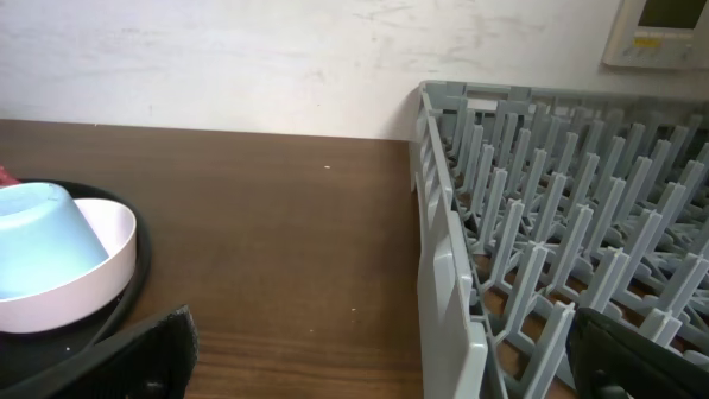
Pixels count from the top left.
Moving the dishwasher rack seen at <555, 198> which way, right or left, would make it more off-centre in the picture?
right
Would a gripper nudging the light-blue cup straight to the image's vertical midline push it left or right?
right
